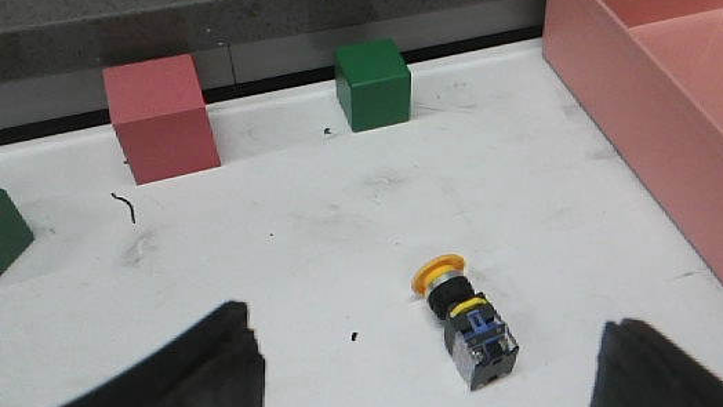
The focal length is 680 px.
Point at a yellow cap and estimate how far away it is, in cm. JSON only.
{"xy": [443, 264], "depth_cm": 41.7}
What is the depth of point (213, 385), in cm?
9.3
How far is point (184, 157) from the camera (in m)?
0.48
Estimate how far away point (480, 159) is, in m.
0.52
